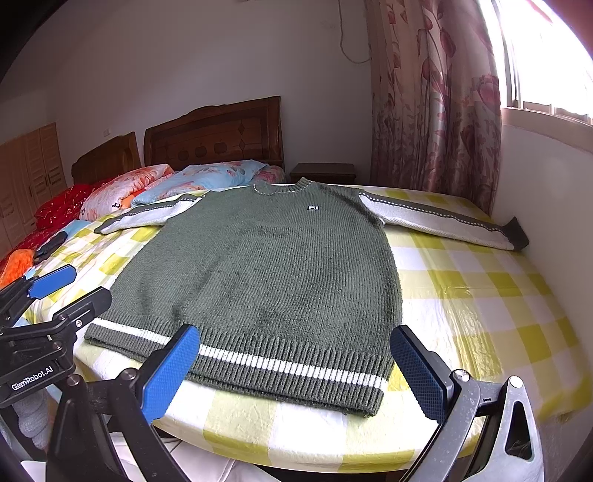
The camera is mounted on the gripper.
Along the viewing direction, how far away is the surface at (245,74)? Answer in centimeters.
Around 139.9 cm.
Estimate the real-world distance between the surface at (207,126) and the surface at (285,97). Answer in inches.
Estimated: 28.1 in.
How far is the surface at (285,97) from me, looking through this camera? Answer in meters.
1.497 m, roughly.
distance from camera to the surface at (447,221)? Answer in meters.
I'd estimate 0.366 m.
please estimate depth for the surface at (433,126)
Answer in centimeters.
Its depth is about 45.6 cm.
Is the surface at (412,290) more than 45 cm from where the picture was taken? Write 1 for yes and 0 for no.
0
